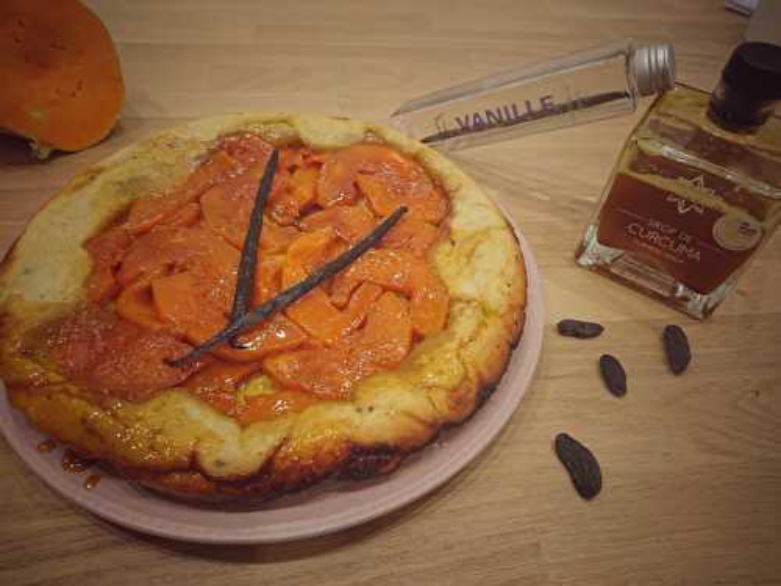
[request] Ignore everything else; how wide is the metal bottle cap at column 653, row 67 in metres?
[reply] 0.026m
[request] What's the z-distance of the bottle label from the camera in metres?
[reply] 0.442m
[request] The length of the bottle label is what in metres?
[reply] 0.081m
